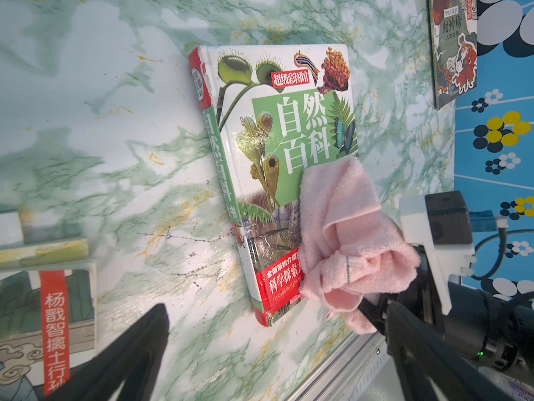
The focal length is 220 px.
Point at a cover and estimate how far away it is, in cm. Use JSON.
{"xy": [18, 320], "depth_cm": 13.1}
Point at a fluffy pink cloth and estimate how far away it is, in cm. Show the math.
Location: (356, 258)
Endpoints: (304, 272), (390, 219)
Apparent span = √((390 - 304)² + (272 - 219)²) = 101 px
Real span ≈ 10.0 cm
Distance from the camera = focal length · real span / apparent span = 220 · 10.0 / 101 = 21.8 cm
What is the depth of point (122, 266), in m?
0.175
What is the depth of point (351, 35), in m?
0.302
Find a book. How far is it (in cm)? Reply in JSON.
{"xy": [276, 99], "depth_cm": 21.9}
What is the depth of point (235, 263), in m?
0.235
